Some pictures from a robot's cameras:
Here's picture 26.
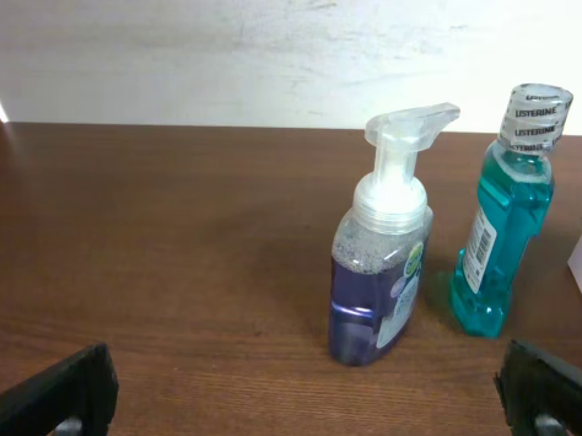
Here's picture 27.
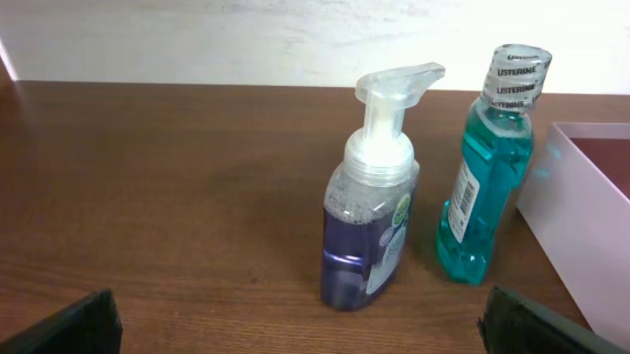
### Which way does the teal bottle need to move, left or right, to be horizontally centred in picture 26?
Left.

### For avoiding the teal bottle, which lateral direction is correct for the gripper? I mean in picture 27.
Left.

